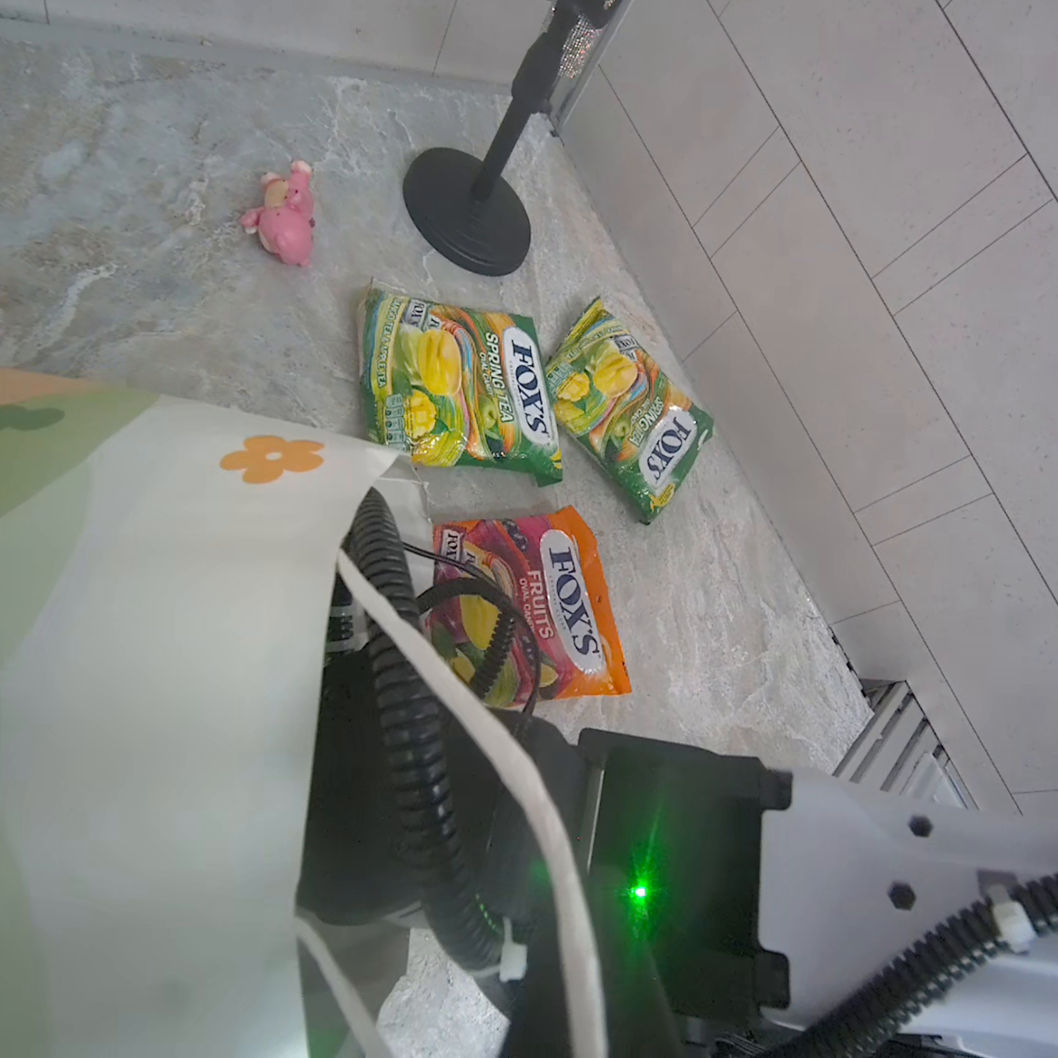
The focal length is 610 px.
Q1. Suppose the lens faces north horizontally: is the small pink toy seen at [282, 221] more to the west or east of the image centre?
A: east
B: west
A1. B

Q2. Suppose a fan blew on the small pink toy seen at [282, 221] from the side that faces away from the centre of the picture. Which way would it get pushed, left or right?
A: right
B: left
A2. A

